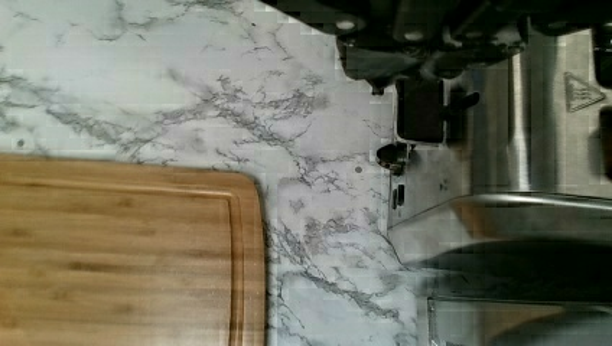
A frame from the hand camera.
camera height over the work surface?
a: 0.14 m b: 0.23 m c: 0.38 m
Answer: c
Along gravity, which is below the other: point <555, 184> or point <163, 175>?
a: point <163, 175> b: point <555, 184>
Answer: a
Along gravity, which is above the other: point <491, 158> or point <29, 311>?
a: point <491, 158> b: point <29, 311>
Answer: a
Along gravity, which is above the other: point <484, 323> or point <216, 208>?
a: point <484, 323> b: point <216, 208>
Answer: a
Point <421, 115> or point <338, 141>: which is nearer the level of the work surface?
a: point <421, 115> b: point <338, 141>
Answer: b
